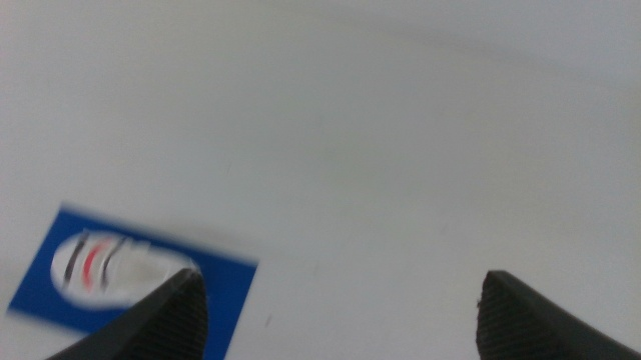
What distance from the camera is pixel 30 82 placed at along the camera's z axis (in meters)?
0.498

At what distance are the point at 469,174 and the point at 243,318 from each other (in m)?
0.276

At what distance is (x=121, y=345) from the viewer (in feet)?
0.252

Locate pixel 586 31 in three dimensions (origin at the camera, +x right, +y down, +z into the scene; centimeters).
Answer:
(28.4, -15.8, 48.7)

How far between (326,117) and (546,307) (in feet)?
1.412

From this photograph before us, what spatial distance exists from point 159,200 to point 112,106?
0.408ft

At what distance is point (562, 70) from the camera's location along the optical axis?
1.780ft

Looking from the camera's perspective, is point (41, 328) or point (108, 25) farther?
point (108, 25)

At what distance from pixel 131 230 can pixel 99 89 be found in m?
0.171

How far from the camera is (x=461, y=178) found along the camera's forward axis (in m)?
0.488

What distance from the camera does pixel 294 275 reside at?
1.426 feet

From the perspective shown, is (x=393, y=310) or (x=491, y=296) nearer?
(x=491, y=296)

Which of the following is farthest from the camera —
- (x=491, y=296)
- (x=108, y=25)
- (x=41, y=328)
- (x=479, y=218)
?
(x=108, y=25)

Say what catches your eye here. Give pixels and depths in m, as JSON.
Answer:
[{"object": "shoe", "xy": [105, 265], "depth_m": 0.394}, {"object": "mat", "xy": [226, 290], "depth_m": 0.424}]

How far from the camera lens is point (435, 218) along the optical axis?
46.7 centimetres

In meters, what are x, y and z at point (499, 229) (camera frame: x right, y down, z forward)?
(0.182, 0.052, 0.464)

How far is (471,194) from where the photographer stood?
480 mm

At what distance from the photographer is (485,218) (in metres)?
0.469
